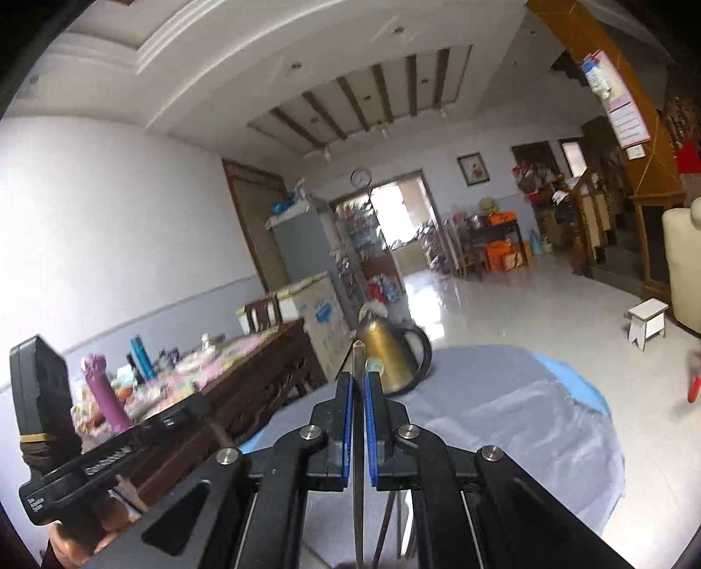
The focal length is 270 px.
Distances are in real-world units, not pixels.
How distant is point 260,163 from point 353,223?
2060 mm

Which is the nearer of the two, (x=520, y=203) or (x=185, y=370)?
(x=185, y=370)

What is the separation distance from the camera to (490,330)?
214.6cm

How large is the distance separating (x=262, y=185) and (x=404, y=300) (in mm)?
2758

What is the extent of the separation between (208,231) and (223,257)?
28.2cm

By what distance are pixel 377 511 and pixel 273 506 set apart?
42.0 cm

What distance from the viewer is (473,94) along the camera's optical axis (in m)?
2.770

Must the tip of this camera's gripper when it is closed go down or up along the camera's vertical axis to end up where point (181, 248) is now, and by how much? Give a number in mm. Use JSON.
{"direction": "up", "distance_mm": 509}

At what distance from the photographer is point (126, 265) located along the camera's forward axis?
124.7cm

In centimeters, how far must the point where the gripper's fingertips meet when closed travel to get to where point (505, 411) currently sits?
48.6

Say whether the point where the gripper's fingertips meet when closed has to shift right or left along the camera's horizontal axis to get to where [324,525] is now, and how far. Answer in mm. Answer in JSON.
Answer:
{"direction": "left", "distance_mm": 53}

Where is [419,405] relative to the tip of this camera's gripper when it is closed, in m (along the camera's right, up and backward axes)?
(0.154, -0.198, -0.483)

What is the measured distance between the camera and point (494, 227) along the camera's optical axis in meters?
3.587

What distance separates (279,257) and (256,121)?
1715 mm

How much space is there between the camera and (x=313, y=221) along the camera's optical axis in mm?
3067

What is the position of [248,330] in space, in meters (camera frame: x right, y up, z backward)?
(-0.825, -0.169, -1.964)

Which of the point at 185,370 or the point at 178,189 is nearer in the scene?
the point at 185,370

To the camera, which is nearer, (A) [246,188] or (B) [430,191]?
(A) [246,188]

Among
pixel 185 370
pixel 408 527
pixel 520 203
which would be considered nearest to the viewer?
pixel 408 527

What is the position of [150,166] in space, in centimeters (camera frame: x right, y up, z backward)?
(-167.4, 116.8, -149.6)

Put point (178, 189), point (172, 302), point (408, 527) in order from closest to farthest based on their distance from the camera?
point (408, 527), point (172, 302), point (178, 189)

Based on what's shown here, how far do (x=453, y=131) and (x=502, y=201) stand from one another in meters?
1.562

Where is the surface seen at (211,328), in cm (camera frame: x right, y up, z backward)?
(-112.9, -15.5, -191.0)

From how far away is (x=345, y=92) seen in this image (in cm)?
231.6

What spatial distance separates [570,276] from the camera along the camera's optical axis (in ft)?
8.061

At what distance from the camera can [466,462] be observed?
0.231 ft

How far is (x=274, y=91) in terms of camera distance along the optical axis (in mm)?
1823
